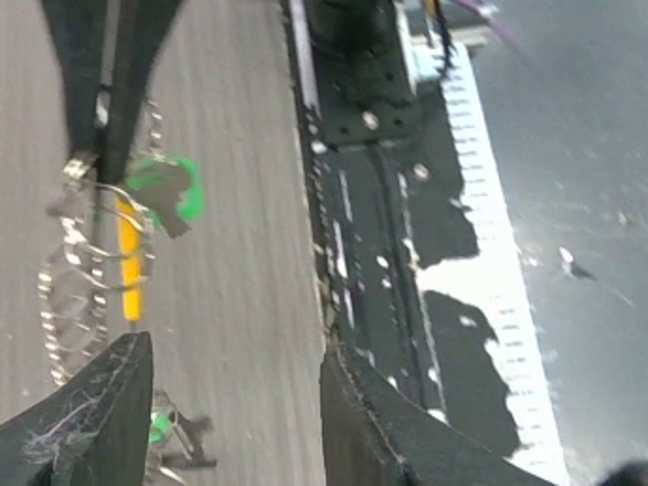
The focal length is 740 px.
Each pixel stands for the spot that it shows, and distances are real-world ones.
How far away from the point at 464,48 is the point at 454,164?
3.96 inches

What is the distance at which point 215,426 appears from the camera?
486 mm

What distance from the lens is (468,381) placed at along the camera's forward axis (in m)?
0.492

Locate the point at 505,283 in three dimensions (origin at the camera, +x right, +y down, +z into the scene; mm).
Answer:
(122, 28, 515)

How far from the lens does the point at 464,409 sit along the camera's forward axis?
48.6 cm

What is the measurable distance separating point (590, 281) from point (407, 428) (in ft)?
1.472

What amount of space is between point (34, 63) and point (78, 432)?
1.876 feet

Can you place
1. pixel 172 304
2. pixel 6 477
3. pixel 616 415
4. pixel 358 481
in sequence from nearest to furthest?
pixel 6 477
pixel 358 481
pixel 616 415
pixel 172 304

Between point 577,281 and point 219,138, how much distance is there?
275mm

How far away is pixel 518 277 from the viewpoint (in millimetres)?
517

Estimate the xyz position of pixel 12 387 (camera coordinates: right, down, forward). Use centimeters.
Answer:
(-22.0, 10.2, 49.7)

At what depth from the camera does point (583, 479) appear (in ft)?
1.537

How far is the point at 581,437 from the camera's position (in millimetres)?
478

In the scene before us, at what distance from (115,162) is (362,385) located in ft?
0.331

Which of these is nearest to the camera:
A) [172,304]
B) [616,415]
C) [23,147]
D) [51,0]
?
[51,0]

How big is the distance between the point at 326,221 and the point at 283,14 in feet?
0.607

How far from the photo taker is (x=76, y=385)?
10.9cm

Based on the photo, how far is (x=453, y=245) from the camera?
52.5 cm

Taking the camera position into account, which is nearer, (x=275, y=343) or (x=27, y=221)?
(x=275, y=343)

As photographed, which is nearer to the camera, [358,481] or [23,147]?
[358,481]

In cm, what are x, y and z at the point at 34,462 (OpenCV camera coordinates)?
(-3.3, 2.5, 8.0)

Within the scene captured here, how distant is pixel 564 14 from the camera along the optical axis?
591 millimetres
